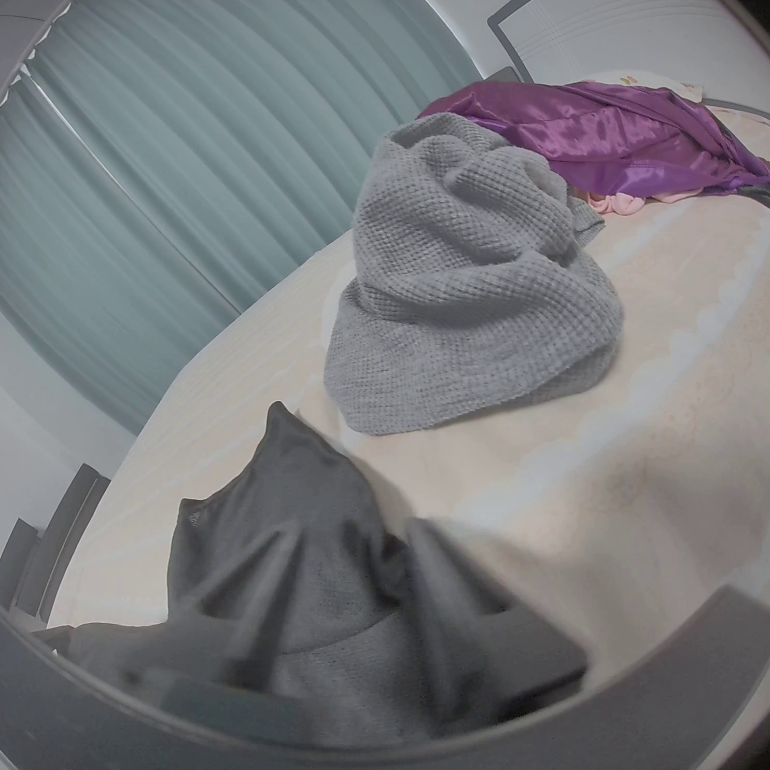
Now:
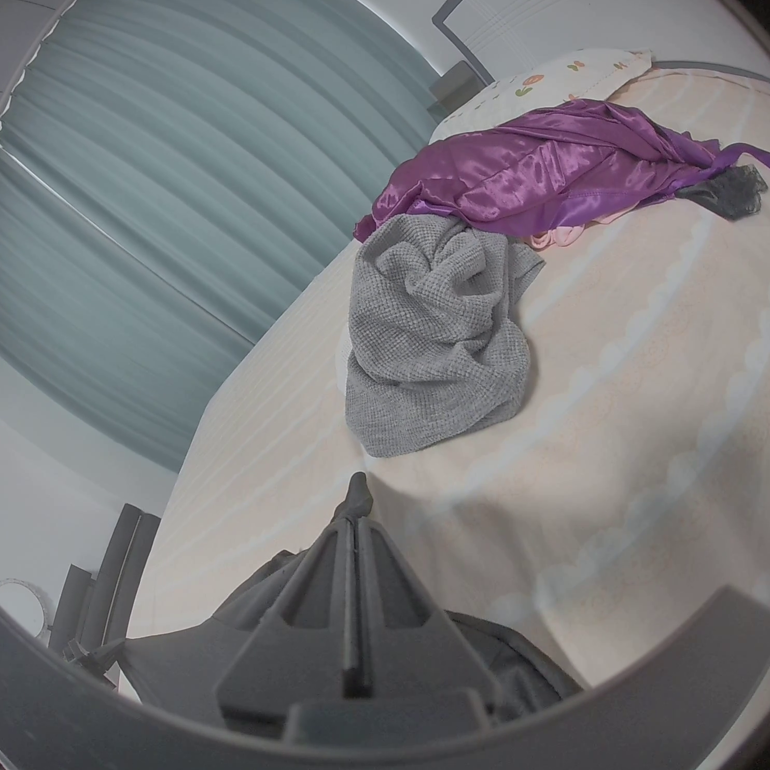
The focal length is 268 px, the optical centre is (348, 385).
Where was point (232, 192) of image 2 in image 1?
[247, 152]
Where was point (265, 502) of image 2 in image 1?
[205, 478]
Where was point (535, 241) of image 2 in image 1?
[593, 203]
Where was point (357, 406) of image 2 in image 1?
[343, 356]
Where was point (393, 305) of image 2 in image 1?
[429, 187]
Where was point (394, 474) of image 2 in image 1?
[388, 462]
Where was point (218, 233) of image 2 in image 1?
[224, 193]
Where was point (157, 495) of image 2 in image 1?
[114, 458]
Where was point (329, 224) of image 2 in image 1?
[341, 204]
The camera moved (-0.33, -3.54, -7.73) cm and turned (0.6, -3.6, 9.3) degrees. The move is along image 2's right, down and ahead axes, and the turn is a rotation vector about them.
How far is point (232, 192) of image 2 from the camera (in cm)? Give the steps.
Same point in image 1: (247, 152)
Lens distortion: too large to triangulate
Depth by eye ≈ 106.4 cm
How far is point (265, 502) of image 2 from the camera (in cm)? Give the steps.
Same point in image 1: (205, 478)
Lens distortion: too large to triangulate
Depth by eye ≈ 33.2 cm
